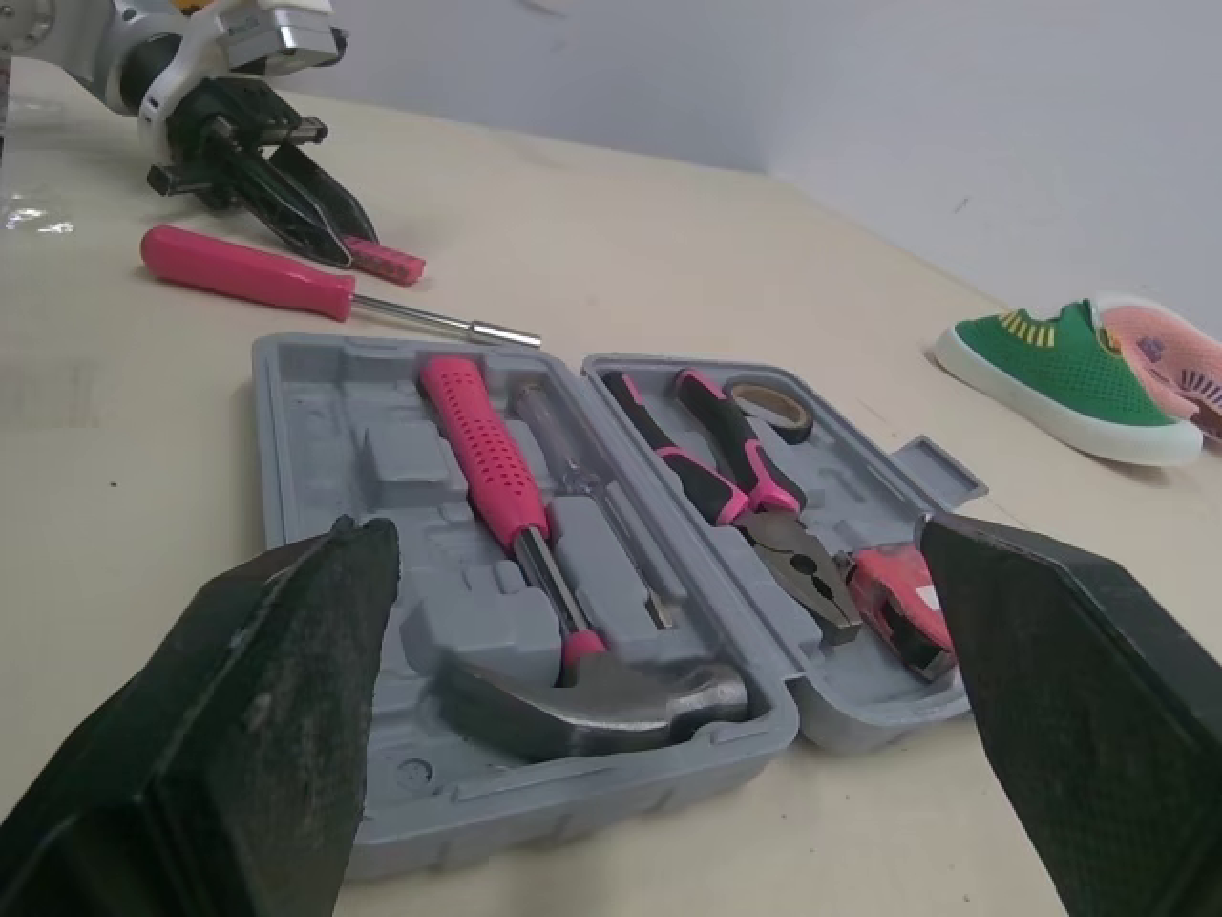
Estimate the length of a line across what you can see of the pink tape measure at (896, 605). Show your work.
Actual span ≈ 4.7 cm
Edges: (878, 547), (920, 678)
Span in pixels = √((920 − 878)² + (678 − 547)²) = 138 px
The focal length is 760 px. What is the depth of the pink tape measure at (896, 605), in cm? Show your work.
Distance = focal length × actual span / span in pixels = 760 × 4.7 / 138 = 25.9 cm
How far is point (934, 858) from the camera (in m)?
0.189
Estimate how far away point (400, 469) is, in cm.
23.1
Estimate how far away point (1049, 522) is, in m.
0.366
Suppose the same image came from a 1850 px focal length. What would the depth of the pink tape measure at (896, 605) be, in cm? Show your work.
Distance = focal length × actual span / span in pixels = 1850 × 4.7 / 138 = 63.0 cm
